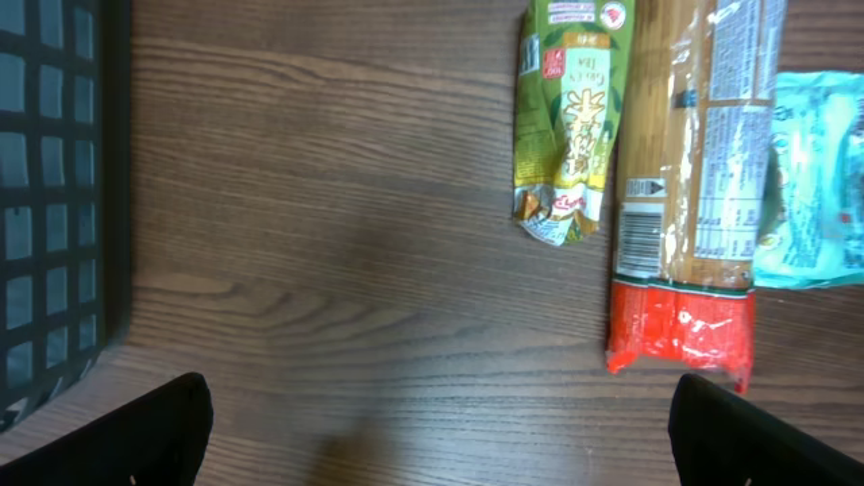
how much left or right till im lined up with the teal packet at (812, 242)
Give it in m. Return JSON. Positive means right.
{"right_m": 0.217}

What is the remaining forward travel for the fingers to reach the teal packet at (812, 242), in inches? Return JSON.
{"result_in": 6.1}

